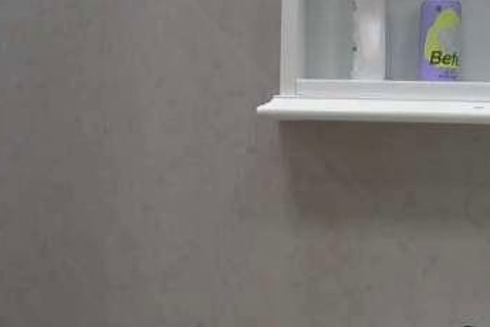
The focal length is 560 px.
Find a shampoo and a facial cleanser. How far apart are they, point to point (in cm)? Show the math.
Shampoo: pixel (441, 27), depth: about 60.2 cm
Facial cleanser: pixel (369, 16), depth: about 61.4 cm
Gap in the image plane: about 7.7 cm
Depth gap = 61.4 - 60.2 = 1.2 cm
Total distance = sqrt(gap in the image plane^2 + depth gap^2) = sqrt(7.7^2 + 1.2^2) = 7.8 cm
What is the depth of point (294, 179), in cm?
70.6
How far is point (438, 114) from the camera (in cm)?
55.1
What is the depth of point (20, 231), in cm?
77.0
